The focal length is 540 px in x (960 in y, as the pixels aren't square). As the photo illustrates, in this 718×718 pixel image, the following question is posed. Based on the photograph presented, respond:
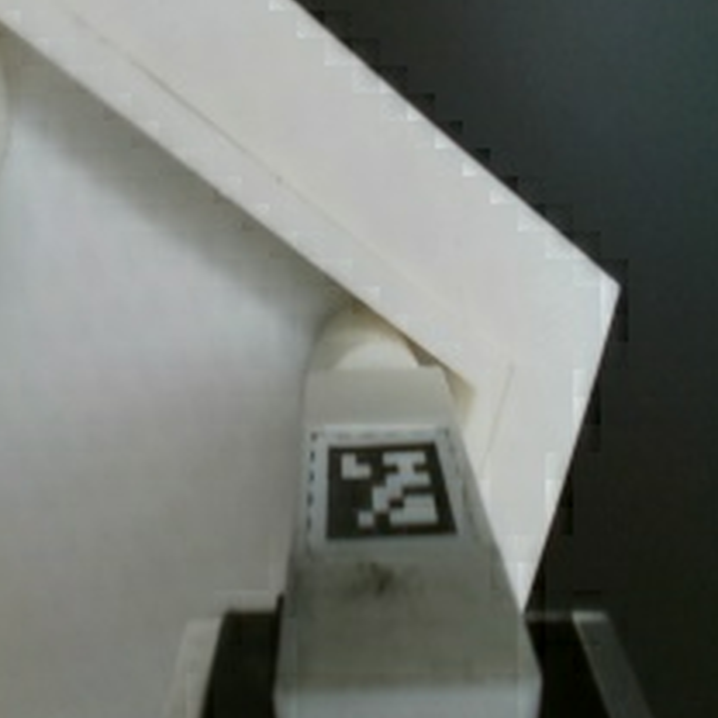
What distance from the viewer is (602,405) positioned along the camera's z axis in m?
0.174

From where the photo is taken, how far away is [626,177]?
0.537 ft

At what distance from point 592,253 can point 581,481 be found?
0.137 ft

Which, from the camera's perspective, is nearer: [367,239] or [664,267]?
[367,239]

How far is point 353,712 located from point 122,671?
0.128m

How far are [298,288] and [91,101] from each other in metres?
0.060

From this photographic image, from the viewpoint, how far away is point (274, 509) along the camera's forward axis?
0.165 meters

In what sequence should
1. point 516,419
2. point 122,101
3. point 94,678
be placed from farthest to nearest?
point 94,678, point 516,419, point 122,101

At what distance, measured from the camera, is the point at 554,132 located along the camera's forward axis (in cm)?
15.9

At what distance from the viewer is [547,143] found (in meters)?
0.159

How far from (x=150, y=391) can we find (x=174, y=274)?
2.1 centimetres

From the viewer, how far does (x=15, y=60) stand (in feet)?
0.455

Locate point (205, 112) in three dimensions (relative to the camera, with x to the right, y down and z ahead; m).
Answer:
(-0.034, -0.030, 0.120)

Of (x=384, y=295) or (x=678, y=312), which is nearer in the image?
(x=384, y=295)

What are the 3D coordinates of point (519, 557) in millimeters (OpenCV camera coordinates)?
(42, 29, 144)

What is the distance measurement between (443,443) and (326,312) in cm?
6.9

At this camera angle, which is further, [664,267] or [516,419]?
[664,267]

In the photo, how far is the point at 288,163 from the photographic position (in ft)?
0.406

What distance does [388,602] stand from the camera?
7.3 cm

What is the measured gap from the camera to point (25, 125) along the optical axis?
0.464 feet

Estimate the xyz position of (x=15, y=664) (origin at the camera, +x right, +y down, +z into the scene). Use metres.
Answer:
(-0.102, 0.051, 0.162)

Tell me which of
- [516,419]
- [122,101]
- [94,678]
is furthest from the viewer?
[94,678]

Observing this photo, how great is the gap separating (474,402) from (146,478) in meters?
0.094
